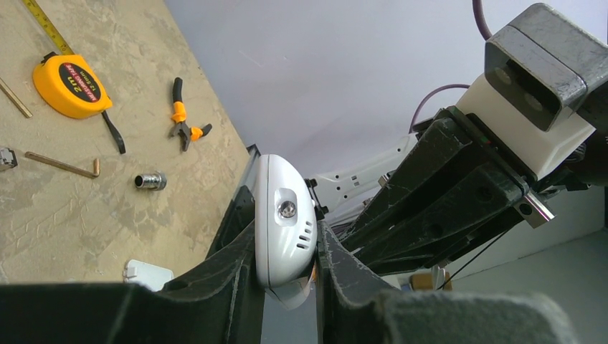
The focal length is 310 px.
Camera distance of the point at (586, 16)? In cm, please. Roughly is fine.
66 centimetres
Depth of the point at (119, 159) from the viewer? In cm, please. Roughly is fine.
33 centimetres
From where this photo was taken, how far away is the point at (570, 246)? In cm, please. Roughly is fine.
298 centimetres
